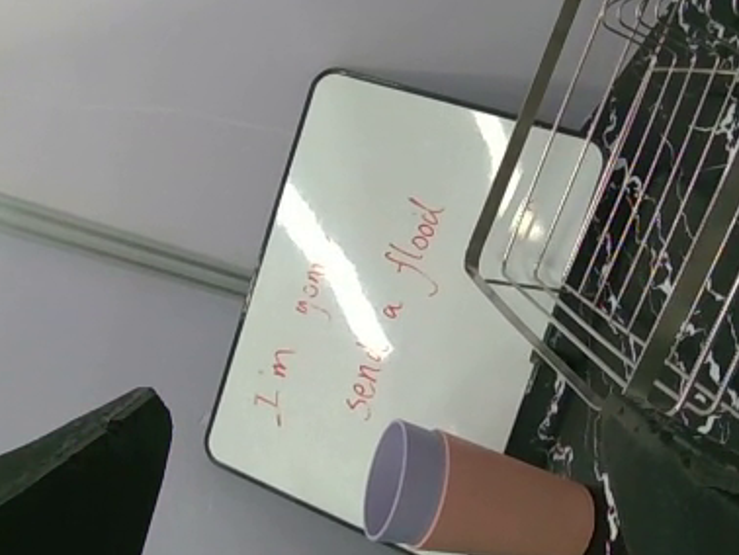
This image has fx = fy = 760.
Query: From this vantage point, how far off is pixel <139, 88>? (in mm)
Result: approximately 784 millimetres
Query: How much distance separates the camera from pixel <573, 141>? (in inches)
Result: approximately 26.3 inches
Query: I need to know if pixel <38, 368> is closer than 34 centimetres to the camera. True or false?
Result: false
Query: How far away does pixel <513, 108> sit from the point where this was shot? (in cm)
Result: approximately 77.2 centimetres
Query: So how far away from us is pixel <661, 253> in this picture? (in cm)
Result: approximately 57.4 centimetres
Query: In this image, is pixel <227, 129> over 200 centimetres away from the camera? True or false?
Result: false
